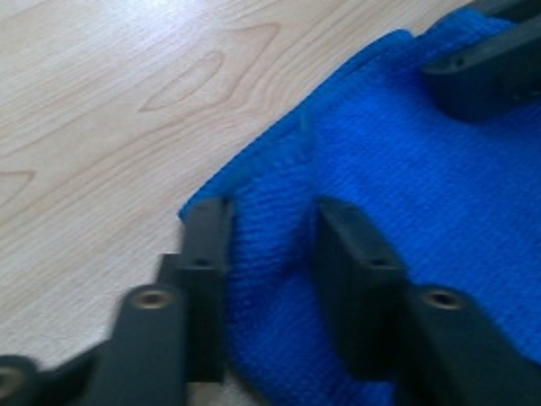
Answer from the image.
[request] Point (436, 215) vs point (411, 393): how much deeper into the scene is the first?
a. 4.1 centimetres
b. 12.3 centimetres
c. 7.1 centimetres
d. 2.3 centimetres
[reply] a
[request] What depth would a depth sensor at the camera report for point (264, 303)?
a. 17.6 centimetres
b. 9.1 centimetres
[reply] b
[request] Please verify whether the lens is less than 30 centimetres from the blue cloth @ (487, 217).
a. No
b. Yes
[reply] b
